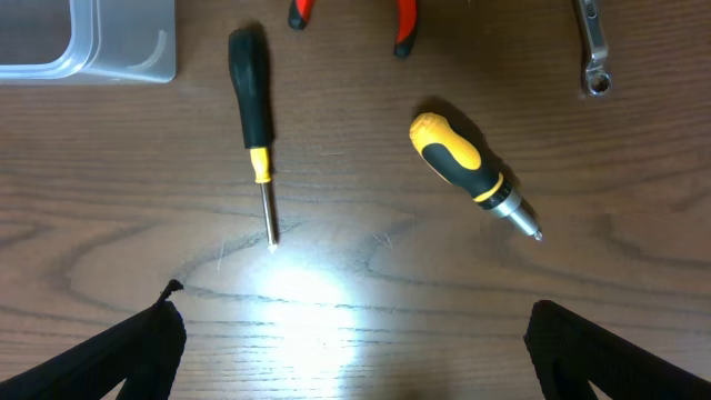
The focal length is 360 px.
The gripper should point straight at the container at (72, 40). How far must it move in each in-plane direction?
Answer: 12.0 cm to the left; 6.9 cm up
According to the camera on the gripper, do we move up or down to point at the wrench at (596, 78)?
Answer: Up
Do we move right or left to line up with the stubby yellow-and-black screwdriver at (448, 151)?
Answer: Right
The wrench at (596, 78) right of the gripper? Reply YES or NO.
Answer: YES
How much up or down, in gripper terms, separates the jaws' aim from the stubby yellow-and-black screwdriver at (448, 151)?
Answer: 0.6 cm up
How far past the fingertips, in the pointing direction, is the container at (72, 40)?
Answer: 9.4 cm
